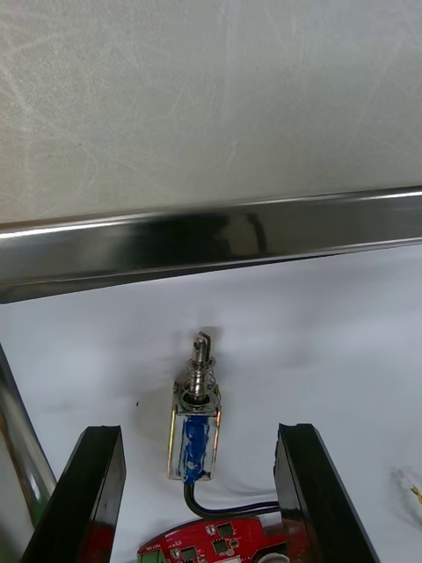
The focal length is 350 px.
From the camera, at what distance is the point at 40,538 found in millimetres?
68

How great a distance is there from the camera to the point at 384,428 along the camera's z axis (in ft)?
0.446

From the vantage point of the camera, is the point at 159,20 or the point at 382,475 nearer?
the point at 159,20

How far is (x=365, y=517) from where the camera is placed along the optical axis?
0.155 meters

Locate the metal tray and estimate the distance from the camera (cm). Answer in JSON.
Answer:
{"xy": [211, 237], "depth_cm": 9.9}

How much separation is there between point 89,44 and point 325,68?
60 millimetres

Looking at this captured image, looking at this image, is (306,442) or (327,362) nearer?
(306,442)

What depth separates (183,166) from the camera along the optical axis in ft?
0.308

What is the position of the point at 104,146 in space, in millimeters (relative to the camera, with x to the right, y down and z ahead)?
(-26, -33, 90)

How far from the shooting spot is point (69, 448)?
4.74 inches

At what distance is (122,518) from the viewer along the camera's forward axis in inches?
5.38

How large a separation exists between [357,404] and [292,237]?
0.073 m

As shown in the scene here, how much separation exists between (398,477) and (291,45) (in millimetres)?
170

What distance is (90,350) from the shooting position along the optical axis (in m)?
0.108

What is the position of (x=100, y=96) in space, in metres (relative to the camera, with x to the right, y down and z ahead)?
(-0.026, -0.044, 0.086)

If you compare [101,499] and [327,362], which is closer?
[101,499]

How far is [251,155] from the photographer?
9.5cm
